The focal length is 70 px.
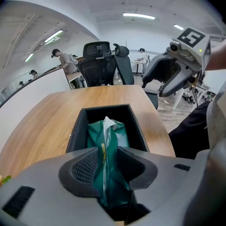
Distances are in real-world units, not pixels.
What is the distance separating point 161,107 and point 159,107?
0.047 metres

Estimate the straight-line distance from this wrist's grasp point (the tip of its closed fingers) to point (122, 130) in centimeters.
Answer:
4.2

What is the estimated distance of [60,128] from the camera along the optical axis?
0.767 feet

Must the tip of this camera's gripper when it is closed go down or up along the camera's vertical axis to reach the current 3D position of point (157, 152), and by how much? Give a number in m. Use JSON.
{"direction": "down", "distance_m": 0.061}

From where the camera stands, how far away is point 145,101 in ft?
1.138

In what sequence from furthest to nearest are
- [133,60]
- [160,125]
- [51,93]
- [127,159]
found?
[133,60], [51,93], [160,125], [127,159]

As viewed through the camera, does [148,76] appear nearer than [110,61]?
Yes

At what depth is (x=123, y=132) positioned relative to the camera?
0.139 metres

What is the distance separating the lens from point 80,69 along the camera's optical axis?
67.9 cm

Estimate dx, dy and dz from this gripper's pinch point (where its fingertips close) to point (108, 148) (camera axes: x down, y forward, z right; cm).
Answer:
(1.2, 0.3, -0.5)

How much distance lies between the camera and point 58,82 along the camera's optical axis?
2.457 feet

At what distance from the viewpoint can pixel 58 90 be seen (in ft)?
2.520

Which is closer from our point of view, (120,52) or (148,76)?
(148,76)

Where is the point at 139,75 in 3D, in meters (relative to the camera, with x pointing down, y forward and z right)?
(-2.131, 3.440, 1.537)

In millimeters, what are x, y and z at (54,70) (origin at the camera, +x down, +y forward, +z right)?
(-600, 631, -794)

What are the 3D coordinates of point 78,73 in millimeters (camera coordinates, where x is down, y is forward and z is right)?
(-1222, 1673, -1011)

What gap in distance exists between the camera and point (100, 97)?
0.401m

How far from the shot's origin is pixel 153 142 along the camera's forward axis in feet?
0.604

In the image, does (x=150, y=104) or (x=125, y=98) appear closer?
(x=150, y=104)

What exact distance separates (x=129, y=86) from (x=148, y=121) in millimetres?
355

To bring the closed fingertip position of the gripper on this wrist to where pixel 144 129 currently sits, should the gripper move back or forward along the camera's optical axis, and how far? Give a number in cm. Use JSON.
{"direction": "forward", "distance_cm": 11.1}

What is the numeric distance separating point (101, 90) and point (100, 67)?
1.629ft

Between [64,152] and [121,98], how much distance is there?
367 mm

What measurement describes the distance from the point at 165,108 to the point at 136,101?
1.588 m

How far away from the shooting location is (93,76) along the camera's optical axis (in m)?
0.815

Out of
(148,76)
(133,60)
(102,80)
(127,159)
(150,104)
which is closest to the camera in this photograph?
(127,159)

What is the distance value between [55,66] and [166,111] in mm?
6433
